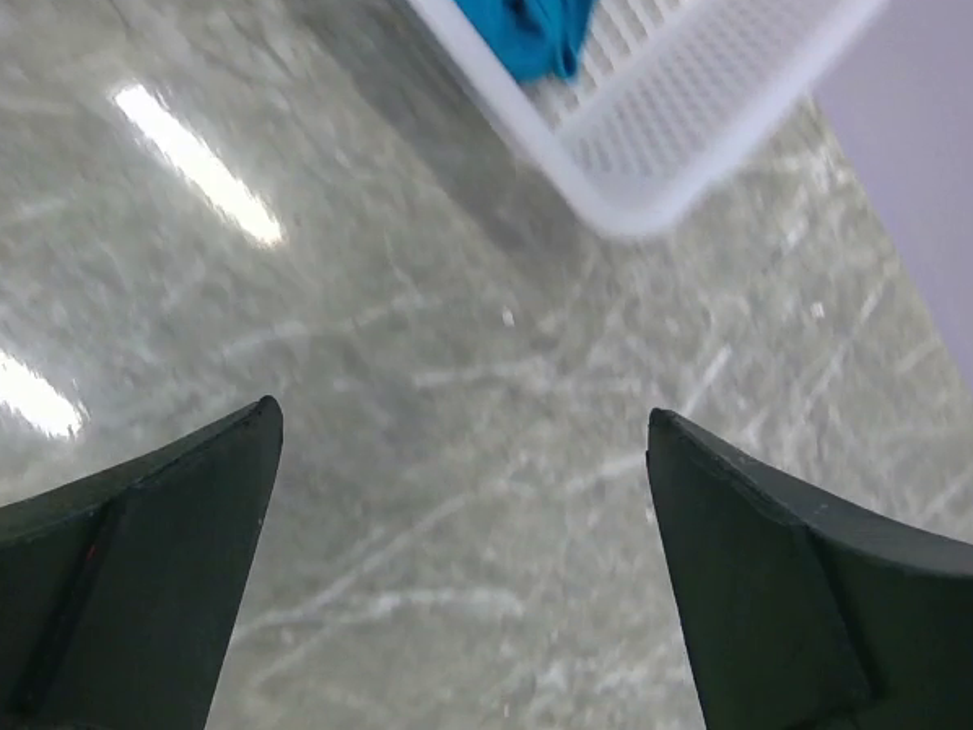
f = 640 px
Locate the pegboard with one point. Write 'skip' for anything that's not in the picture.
skip

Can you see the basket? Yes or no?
yes

